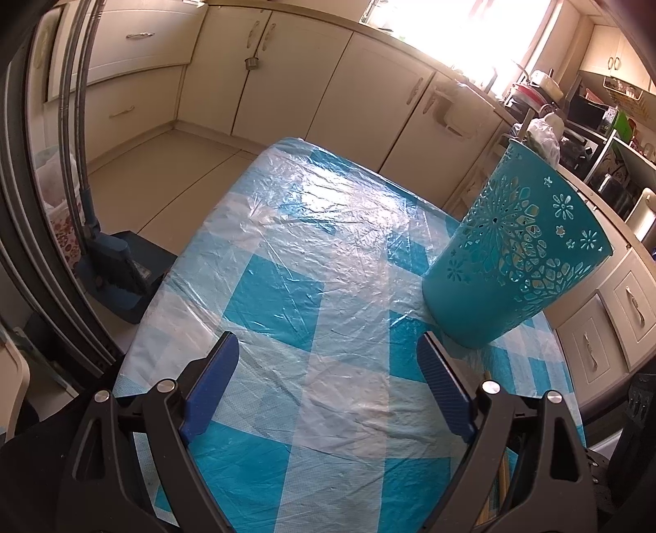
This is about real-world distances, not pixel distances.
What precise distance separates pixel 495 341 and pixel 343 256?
194mm

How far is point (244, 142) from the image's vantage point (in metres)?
1.104

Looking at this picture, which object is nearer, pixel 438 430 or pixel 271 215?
pixel 438 430

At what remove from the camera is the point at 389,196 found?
328 mm

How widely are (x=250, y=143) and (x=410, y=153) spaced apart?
0.763m

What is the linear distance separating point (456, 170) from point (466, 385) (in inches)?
46.70

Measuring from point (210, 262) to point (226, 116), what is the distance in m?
1.198

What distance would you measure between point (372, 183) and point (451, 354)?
242 millimetres

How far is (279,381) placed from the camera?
4.88 inches

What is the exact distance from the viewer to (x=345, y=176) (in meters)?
0.313

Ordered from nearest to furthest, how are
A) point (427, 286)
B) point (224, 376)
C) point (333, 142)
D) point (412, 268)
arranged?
point (224, 376)
point (427, 286)
point (412, 268)
point (333, 142)

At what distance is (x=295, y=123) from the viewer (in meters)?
1.006

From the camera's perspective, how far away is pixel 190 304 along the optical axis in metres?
0.129

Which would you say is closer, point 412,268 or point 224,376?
point 224,376

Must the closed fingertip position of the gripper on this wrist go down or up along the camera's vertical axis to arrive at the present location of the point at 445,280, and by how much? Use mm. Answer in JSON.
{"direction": "up", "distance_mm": 23}

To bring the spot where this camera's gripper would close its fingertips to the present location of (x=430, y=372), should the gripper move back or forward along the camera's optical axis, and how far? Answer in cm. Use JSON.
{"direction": "back", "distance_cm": 3.6}

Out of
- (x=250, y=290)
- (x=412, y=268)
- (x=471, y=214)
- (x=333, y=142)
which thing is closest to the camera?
(x=250, y=290)

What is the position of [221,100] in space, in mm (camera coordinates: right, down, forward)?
(-505, -801, 948)

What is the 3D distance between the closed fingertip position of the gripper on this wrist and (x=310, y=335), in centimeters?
2.4

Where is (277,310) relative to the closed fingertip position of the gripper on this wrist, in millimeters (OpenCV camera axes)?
(-30, -7, 23)

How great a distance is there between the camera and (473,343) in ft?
0.636

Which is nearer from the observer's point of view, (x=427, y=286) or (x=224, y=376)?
(x=224, y=376)

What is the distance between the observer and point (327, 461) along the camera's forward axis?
0.101 meters

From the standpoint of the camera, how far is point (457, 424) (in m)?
0.065

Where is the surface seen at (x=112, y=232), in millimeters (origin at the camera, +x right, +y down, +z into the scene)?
(-674, -107, 579)

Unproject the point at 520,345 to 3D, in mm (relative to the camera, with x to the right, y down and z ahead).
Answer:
(246, 100, 237)

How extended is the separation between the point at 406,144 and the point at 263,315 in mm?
1083
